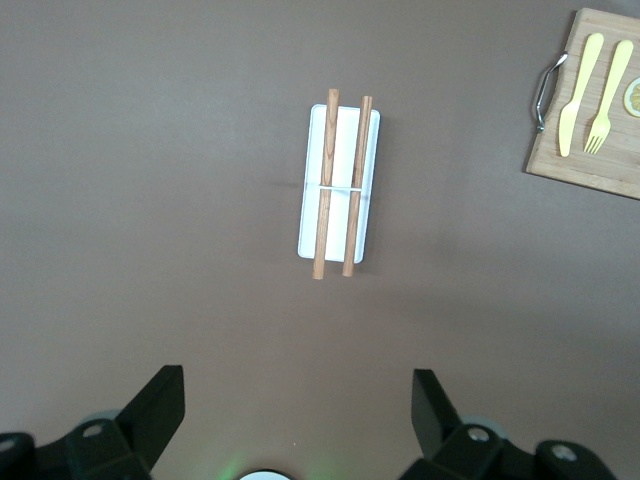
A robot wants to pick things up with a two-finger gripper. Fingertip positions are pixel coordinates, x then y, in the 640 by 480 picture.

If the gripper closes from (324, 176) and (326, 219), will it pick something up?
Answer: No

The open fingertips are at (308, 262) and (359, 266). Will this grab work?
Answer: No

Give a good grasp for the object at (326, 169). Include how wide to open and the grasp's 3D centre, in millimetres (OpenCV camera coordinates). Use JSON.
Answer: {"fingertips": [[304, 197], [347, 199]], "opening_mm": 57, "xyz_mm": [3, -62, 523]}

